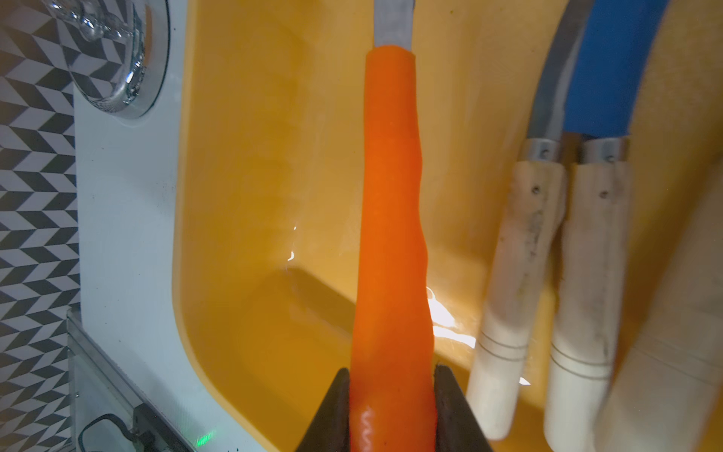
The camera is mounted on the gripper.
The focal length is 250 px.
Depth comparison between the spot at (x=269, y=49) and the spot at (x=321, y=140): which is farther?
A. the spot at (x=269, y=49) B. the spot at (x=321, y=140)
B. the spot at (x=321, y=140)
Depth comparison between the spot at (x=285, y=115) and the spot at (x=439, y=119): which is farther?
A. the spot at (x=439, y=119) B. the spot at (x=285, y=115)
B. the spot at (x=285, y=115)
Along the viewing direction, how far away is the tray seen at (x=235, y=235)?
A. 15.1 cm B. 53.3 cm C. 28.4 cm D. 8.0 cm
A. 15.1 cm
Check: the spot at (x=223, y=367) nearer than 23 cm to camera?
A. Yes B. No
A. Yes
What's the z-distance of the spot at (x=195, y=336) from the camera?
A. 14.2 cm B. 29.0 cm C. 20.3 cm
A. 14.2 cm
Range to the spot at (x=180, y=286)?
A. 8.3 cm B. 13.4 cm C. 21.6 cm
B. 13.4 cm
